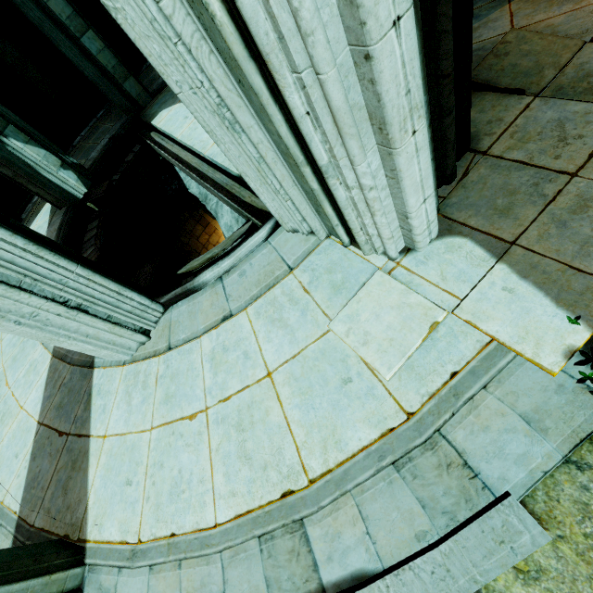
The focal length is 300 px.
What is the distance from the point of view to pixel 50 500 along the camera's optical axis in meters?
3.81

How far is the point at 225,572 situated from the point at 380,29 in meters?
3.90

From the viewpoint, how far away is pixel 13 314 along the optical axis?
3.11 m

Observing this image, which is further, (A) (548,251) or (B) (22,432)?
(B) (22,432)

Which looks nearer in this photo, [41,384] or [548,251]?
[548,251]

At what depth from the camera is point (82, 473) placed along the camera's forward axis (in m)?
3.76

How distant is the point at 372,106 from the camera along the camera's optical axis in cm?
177

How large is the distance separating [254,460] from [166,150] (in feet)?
24.9

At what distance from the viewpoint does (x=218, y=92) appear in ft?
6.95

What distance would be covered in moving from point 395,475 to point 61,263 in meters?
3.90

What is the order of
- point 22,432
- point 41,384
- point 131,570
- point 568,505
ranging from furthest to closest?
point 41,384 > point 22,432 > point 131,570 > point 568,505

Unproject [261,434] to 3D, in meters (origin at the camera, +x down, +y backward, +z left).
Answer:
(1.34, -2.89, 0.34)

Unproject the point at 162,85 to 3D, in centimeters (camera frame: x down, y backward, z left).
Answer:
(-643, -905, 409)

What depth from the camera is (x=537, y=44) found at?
323 centimetres

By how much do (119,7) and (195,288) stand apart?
295 cm

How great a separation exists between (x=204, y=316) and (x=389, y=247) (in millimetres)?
2507

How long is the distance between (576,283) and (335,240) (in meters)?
2.14

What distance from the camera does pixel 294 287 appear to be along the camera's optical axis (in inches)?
137

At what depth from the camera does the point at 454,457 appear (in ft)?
7.06

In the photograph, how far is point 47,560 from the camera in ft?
9.75

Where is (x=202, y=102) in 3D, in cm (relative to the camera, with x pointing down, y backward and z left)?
(-157, -239, 76)

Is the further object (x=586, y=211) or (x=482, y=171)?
(x=482, y=171)

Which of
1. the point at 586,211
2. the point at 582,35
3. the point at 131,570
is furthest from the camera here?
the point at 582,35
